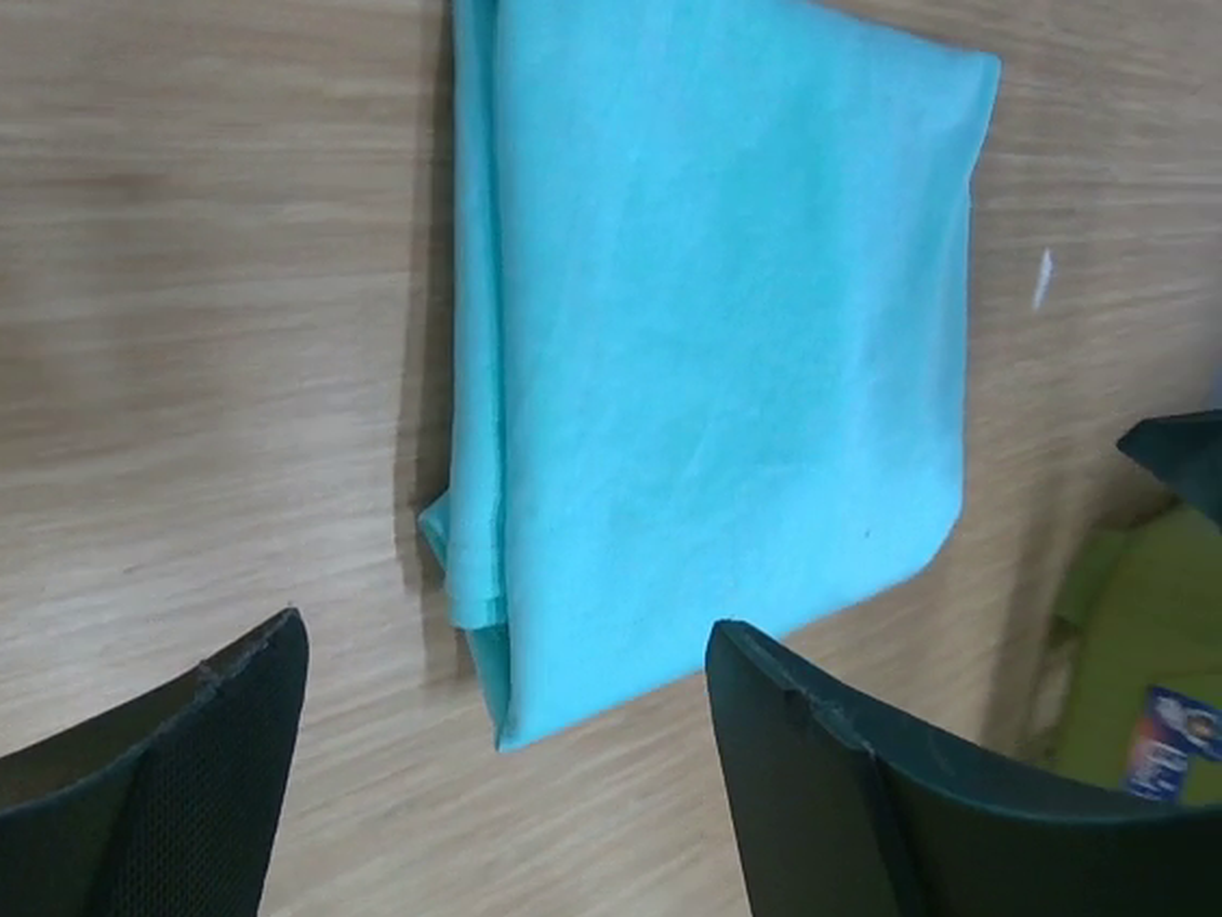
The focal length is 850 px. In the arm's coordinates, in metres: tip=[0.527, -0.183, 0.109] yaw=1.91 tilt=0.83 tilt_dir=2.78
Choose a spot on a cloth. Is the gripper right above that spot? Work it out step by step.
Cloth: at (710, 329)
Spot straight below the gripper: (314, 518)
Offset right in the picture ≈ 0.111 m
Offset up in the picture ≈ 0.046 m
Picture right, in the arm's axes = (cos(yaw), sin(yaw)) = (cos(1.91), sin(1.91)) = (-0.333, 0.943)
Picture up, in the arm's axes = (-sin(yaw), cos(yaw)) = (-0.943, -0.333)
Move = offset right × picture right + offset up × picture up = 0.111 × (-0.333, 0.943) + 0.046 × (-0.943, -0.333) = (-0.080, 0.089) m
New position = tip + move = (0.527, -0.183) + (-0.080, 0.089) = (0.447, -0.094) m
Length of the move = √((-0.080)² + 0.089²) = 0.120 m
Lined up (within 0.02 m)? 0.120 ≥ 0.02, so no
